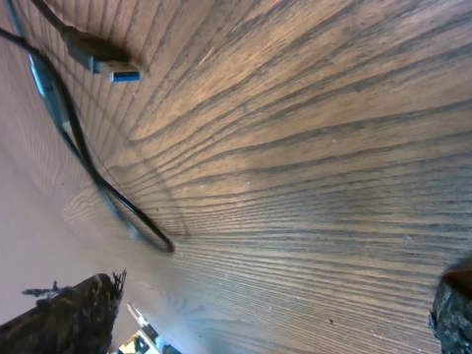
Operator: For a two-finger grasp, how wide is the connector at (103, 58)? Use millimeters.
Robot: around 16 mm
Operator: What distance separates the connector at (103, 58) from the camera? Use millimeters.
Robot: around 141 mm
